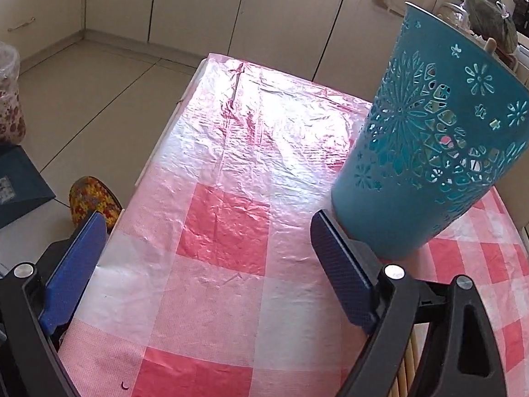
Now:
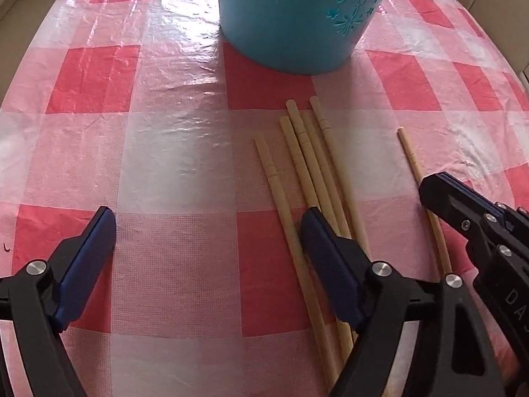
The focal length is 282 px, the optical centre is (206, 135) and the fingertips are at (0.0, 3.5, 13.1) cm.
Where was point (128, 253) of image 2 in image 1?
out of view
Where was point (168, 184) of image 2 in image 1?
[296, 347]
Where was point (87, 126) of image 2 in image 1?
[224, 282]
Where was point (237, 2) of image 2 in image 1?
[370, 200]
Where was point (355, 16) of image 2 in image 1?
[445, 226]
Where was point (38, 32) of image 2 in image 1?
[161, 147]
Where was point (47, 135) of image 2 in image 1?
[180, 280]
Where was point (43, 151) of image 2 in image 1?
[175, 296]
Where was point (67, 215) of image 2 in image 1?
[205, 366]
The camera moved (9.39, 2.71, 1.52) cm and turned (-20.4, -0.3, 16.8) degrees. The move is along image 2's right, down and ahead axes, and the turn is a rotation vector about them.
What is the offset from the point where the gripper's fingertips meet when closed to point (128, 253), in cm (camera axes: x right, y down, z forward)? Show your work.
In image 1: out of view, so can't triangulate
Estimated depth ≈ 11.4 cm
Right of the camera ≈ -3.5 cm
Down from the camera ≈ 5.2 cm
Offset = (right, down, depth) − fingertips = (-3.5, 5.2, 11.4) − (0.0, 3.5, 13.1) = (-3.5, 1.7, -1.7) cm
Is that point where the fingertips would close? maybe
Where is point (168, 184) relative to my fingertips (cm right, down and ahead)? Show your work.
In image 1: (296, 347)
Lens distortion: too large to triangulate
Estimated depth ≈ 13.2 cm
Right of the camera = (x − centre x) × depth / focal length = (168 − 206) × 13.2 / 282 = -1.8 cm
Down from the camera = (y − centre y) × depth / focal length = (184 − 135) × 13.2 / 282 = 2.3 cm
Offset = (right, down, depth) − fingertips = (-1.8, 2.3, 13.2) − (0.0, 3.5, 13.1) = (-1.8, -1.2, 0.1) cm
Is that point where the fingertips would close? maybe
